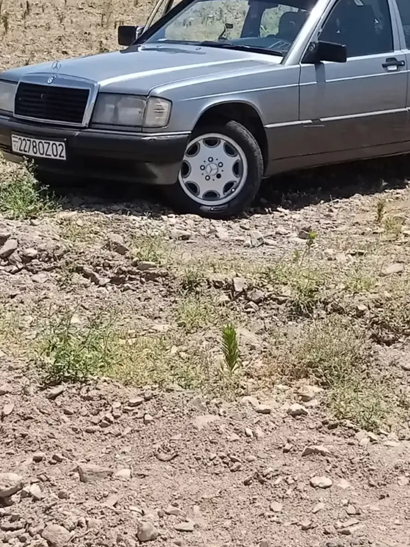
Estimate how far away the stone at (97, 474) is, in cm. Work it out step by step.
Endpoints: (79, 477), (113, 470)
Actual size ≈ 13.7 cm
Size in pixels = sqrt((113 - 79)^2 + (477 - 470)^2) = 35 px
Focal length ≈ 1070 px
Depth = focal length * actual size / size in pixels = 1070 * 13.7 / 35 = 418.8 cm
